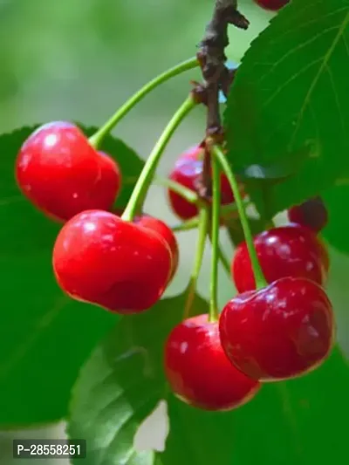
- How wide must the gripper open to fit around the red cherry at (x=111, y=262)? In centimetres, please. Number only.
= 2.0
- need distance the red cherry at (x=111, y=262) to the cherry cluster at (x=152, y=258)
In centimetres, please. Number only.
= 0.7
- Roughly how long would you say the green cherry stem at (x=214, y=241) is? In centimetres, please. Number only.
= 3.1
- How long is the cherry cluster at (x=152, y=258) in actual size? In centimetres, please. Number only.
= 6.5
